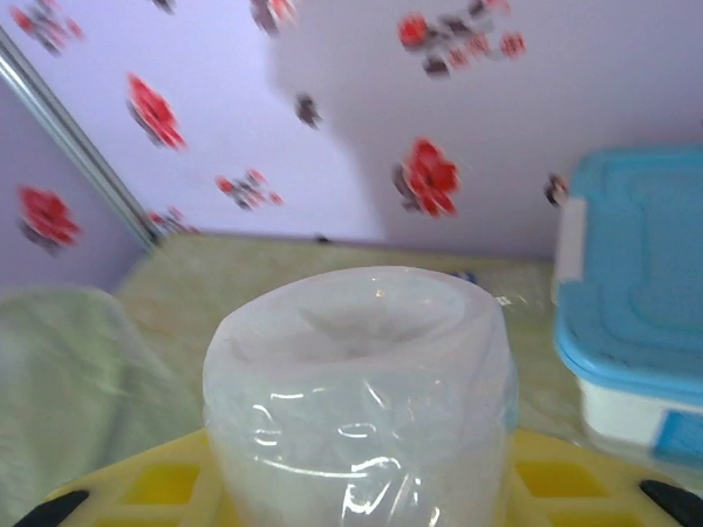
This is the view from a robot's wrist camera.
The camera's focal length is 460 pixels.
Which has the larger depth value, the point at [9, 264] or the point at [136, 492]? Of the point at [9, 264] and the point at [136, 492], the one farther from the camera is the point at [9, 264].
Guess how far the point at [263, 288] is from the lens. Judging by eye, the point at [263, 288] is 0.697 m from the camera.
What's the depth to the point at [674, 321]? In camera coordinates, the point at [674, 321] has a depth of 0.287 m.
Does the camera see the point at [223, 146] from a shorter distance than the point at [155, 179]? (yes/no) Yes.
